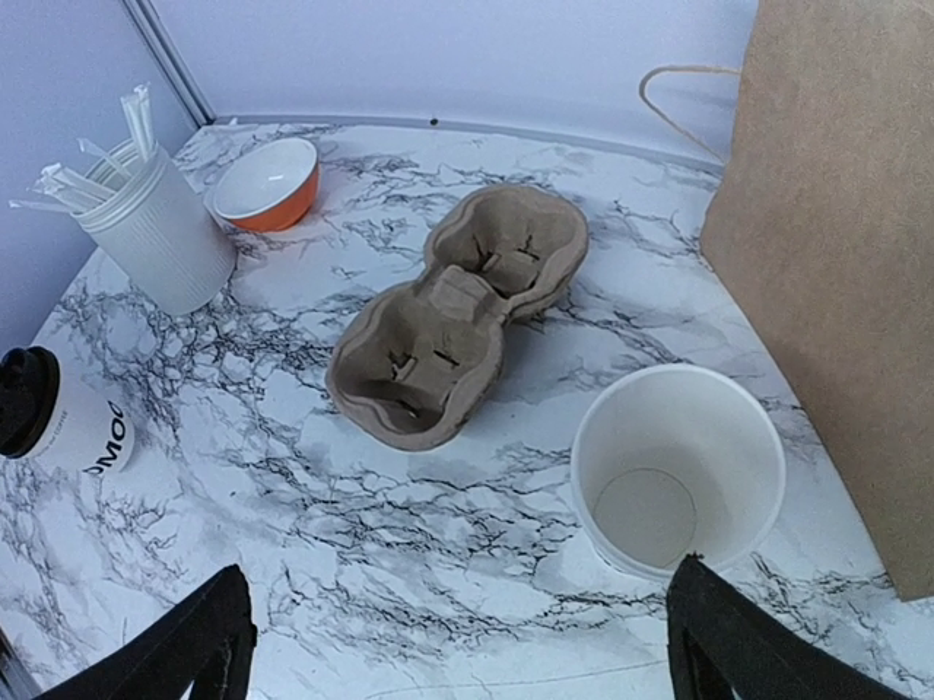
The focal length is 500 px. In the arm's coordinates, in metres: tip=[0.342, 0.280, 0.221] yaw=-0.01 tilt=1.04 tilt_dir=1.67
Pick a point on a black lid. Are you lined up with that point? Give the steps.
Black lid: pixel (26, 371)
Spot straight below the gripper: (524, 621)
Offset right in the picture ~ -0.324 m
Offset up in the picture ~ 0.126 m
Picture right, in the arm's axes = (cos(yaw), sin(yaw)) = (cos(-0.01), sin(-0.01)) = (1.000, -0.010)
Picture up, in the arm's axes = (-sin(yaw), cos(yaw)) = (0.010, 1.000)
Move = offset right * picture right + offset up * picture up = -0.324 * (1.000, -0.010) + 0.126 * (0.010, 1.000) = (-0.323, 0.129) m
Goal = tip + move = (0.342, 0.280) + (-0.323, 0.129) = (0.019, 0.409) m
Distance to move = sqrt((-0.323)**2 + 0.129**2) = 0.348 m
Lined up (within 0.02 m)? 0.348 >= 0.02, so no
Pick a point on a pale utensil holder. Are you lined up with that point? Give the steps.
Pale utensil holder: pixel (156, 229)
Spot straight below the gripper: (524, 621)
Offset right in the picture ~ -0.283 m
Offset up in the picture ~ 0.284 m
Picture right, in the arm's axes = (cos(yaw), sin(yaw)) = (cos(-0.01), sin(-0.01)) = (1.000, -0.010)
Picture up, in the arm's axes = (-sin(yaw), cos(yaw)) = (0.010, 1.000)
Move = offset right * picture right + offset up * picture up = -0.283 * (1.000, -0.010) + 0.284 * (0.010, 1.000) = (-0.280, 0.287) m
Goal = tip + move = (0.342, 0.280) + (-0.280, 0.287) = (0.062, 0.567) m
Distance to move = sqrt((-0.280)**2 + 0.287**2) = 0.401 m
Lined up (within 0.02 m)? 0.401 >= 0.02, so no
